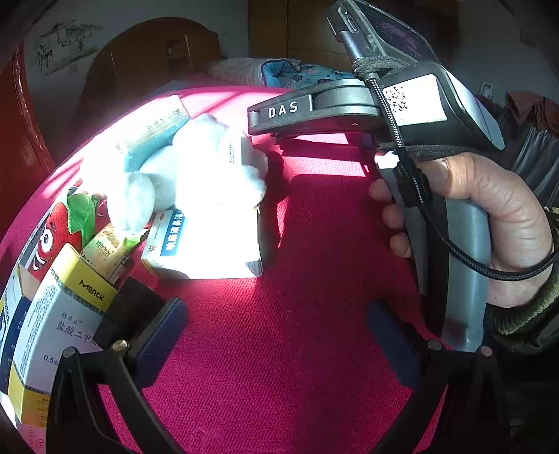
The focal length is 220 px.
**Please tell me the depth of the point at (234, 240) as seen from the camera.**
I'd say 4.3 in.

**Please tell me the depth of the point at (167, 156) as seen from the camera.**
I'd say 4.2 in.

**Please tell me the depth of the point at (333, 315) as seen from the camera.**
I'd say 4.3 in.

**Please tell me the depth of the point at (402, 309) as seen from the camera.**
I'd say 4.3 in.

